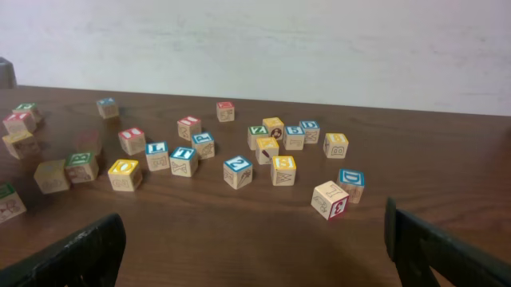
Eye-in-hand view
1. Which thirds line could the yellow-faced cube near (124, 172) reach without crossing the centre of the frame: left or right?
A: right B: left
B
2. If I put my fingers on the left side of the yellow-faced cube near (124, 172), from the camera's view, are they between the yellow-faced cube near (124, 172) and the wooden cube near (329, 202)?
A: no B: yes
A
